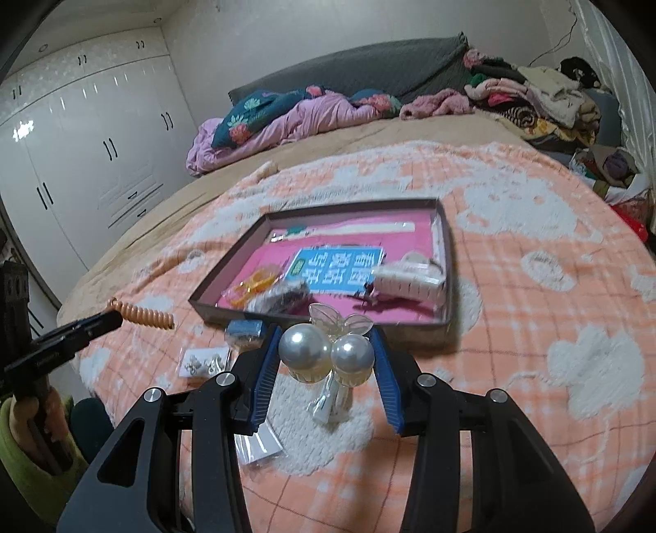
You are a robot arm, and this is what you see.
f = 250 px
Is the spot at pixel (499, 264) located more distant from the camera compared to the spot at pixel (327, 128)?
A) Yes
B) No
B) No

How long would a straight line from the spot at pixel (499, 264) to the spot at pixel (345, 118) be?
A) 53.8 inches
B) 32.4 inches
A) 53.8 inches

Along the camera's optical axis, how much farther is the spot at pixel (229, 330) than the spot at pixel (300, 410)?
A) 3.1 inches
B) 1.8 inches
B) 1.8 inches

Give me the range from the camera to the spot at pixel (219, 144).
A) 36.4 inches
B) 54.5 inches
C) 24.4 inches
B) 54.5 inches

How much greater is the camera distance to the spot at pixel (345, 118) than to the spot at pixel (289, 157)?
A) 10.8 inches
B) 43.5 inches
C) 21.7 inches
A) 10.8 inches

The spot at pixel (289, 157) from the spot at pixel (219, 144), distance?
A) 28.7 inches
B) 53.0 inches
A) 28.7 inches

